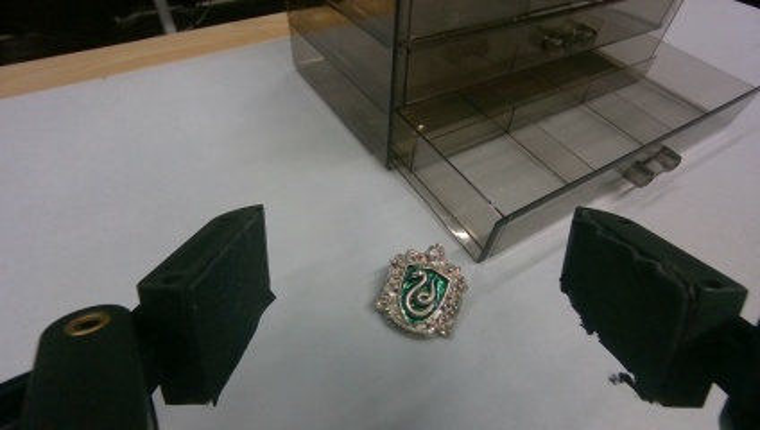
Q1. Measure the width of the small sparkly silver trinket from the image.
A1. 3.2 centimeters

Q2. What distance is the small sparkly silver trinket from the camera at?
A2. 15.8 centimeters

